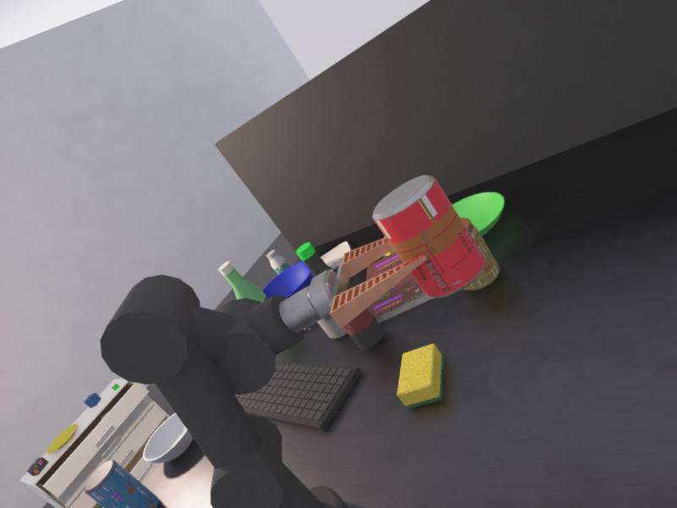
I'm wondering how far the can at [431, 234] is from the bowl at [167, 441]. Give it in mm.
About 875 millimetres.
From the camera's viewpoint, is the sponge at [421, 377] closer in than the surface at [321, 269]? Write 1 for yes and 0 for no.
1
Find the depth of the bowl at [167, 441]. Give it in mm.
It's roughly 1078 millimetres from the lens.
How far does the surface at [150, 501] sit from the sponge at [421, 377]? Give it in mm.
I'd say 573 millimetres.
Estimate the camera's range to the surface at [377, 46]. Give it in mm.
It's roughly 1125 millimetres from the lens.
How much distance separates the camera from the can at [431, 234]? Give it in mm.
That's 474 millimetres.
